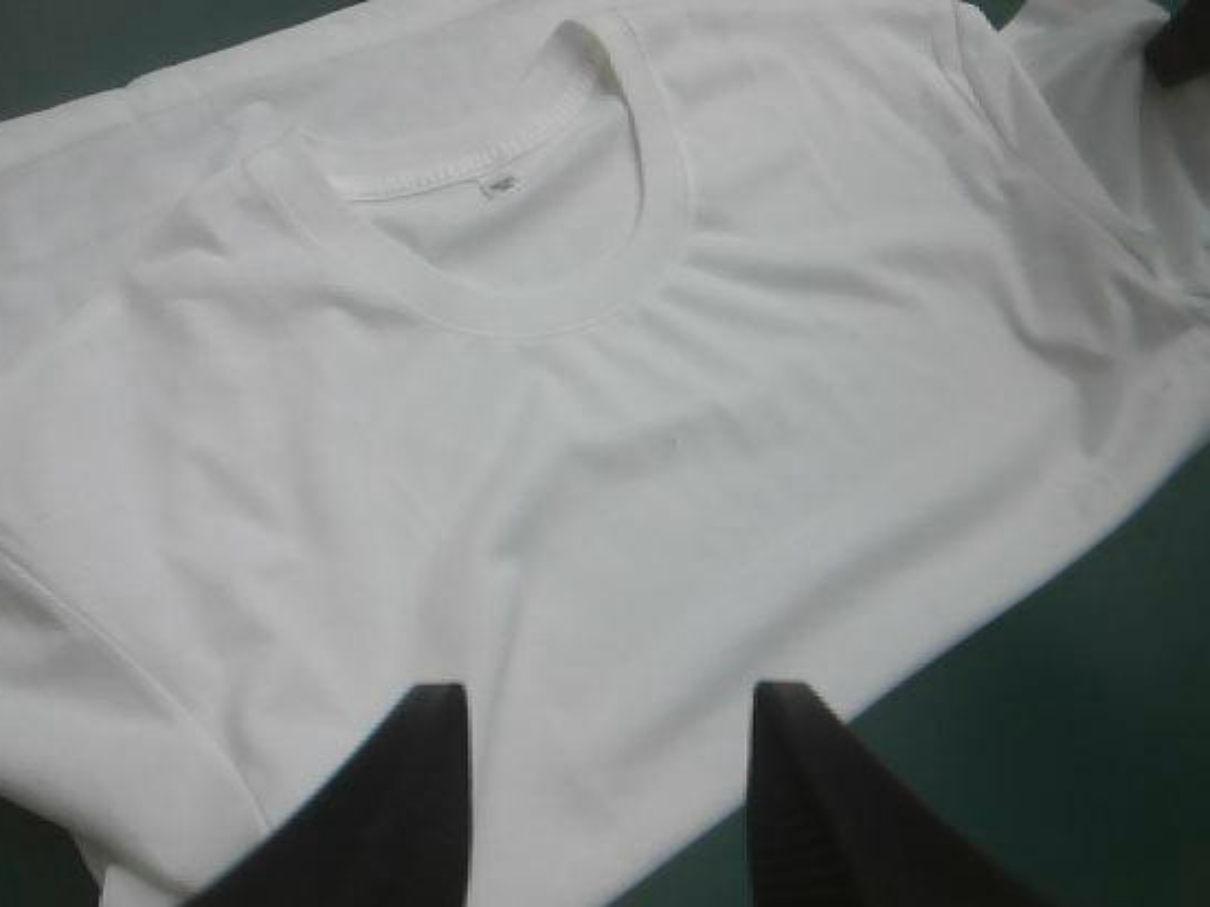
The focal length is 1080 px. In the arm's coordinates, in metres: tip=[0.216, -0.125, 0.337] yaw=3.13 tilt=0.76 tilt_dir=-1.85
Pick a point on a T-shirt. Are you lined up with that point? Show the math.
T-shirt: pixel (609, 400)
Going straight down, the gripper lands at: (423, 852)
Error right in the picture ≈ 0.067 m
Error up in the picture ≈ 0.168 m
Picture right, in the arm's axes = (cos(yaw), sin(yaw)) = (cos(3.13), sin(3.13)) = (-1.000, 0.012)
Picture up, in the arm's axes = (-sin(yaw), cos(yaw)) = (-0.012, -1.000)
Move = error right * picture right + error up * picture up = 0.067 * (-1.000, 0.012) + 0.168 * (-0.012, -1.000) = (-0.069, -0.167) m
Target = tip + move = (0.216, -0.125) + (-0.069, -0.167) = (0.147, -0.292) m
Length of the move = sqrt((-0.069)^2 + (-0.167)^2) = 0.181 m
Lined up (within 0.02 m)? 0.181 >= 0.02, so no
